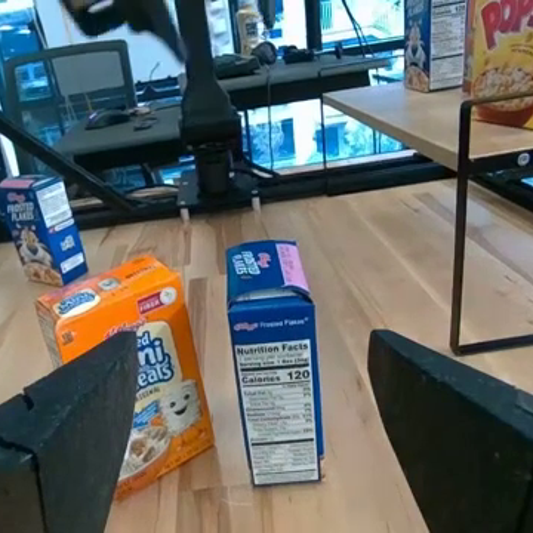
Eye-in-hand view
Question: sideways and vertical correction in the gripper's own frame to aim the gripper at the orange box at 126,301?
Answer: To line the gripper up with the orange box at 126,301 in its own frame, it should move 57 mm to the left and 50 mm down.

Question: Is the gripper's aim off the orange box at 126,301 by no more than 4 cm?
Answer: No

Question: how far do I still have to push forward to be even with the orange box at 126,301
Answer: The gripper's remaining advance to be level with the orange box at 126,301 is 135 mm.

